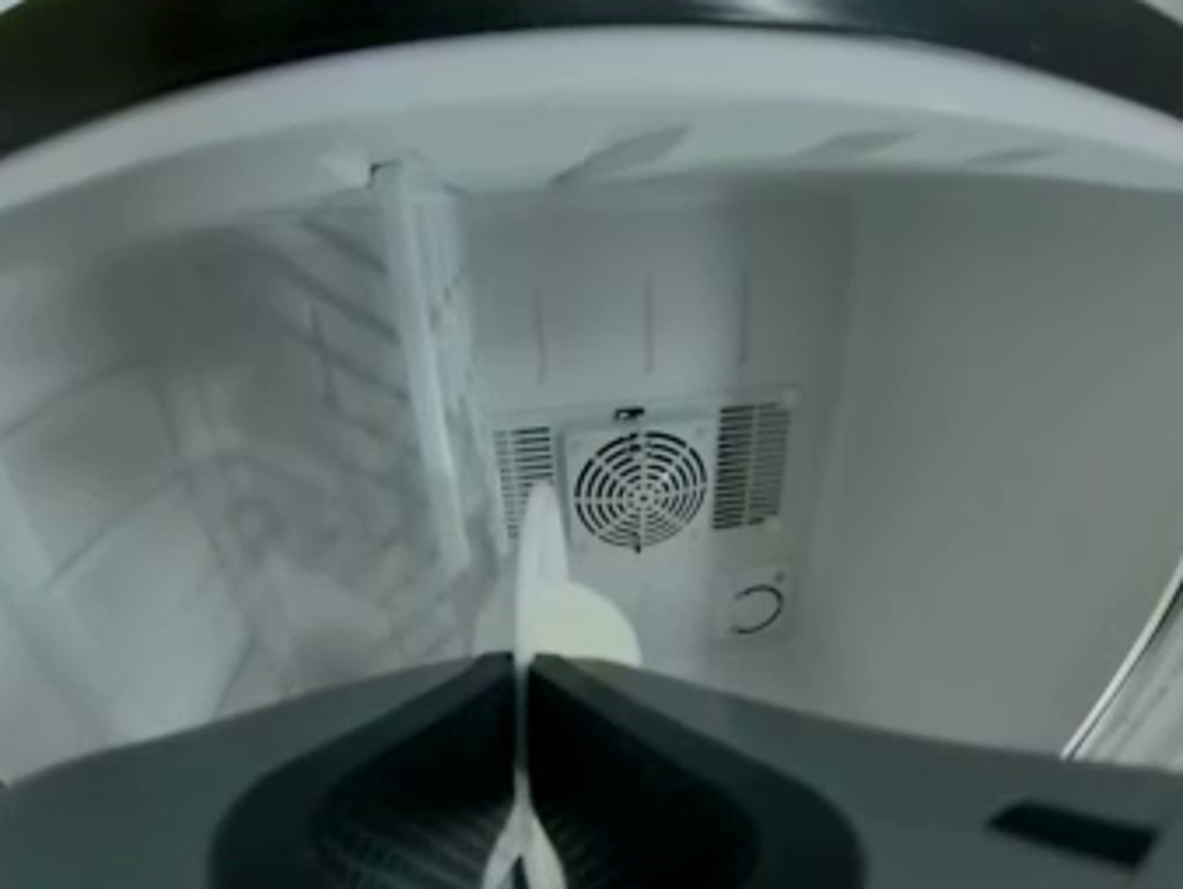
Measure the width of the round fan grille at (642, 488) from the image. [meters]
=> 0.081 metres.
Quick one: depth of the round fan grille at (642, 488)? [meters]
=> 0.303 metres.
